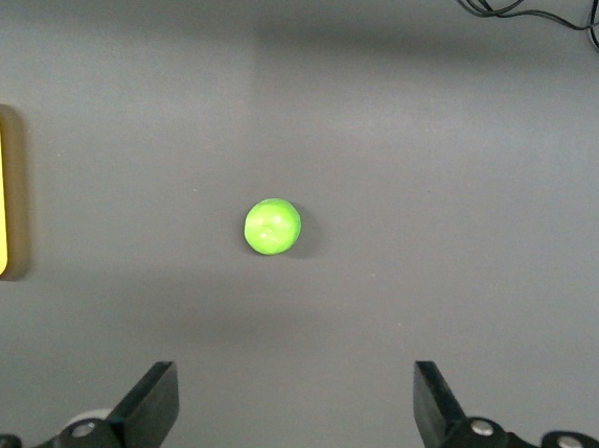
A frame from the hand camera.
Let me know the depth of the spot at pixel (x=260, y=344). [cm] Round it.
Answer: 63 centimetres
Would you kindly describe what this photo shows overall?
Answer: A bright green, rounded object that looks like an apple sits near the middle of a mostly empty grey surface. Two dark gripper fingers reach in from the bottom edge, part of a yellow object shows at the left edge, and some black cable is in the top right corner.
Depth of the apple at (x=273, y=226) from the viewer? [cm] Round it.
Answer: 53 centimetres
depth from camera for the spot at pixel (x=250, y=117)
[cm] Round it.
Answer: 59 centimetres
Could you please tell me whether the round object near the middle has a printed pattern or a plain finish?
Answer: It has a plain, slightly shiny bright green finish with no printed pattern that can be seen.
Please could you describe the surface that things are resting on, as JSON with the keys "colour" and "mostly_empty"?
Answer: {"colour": "grey", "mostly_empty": true}
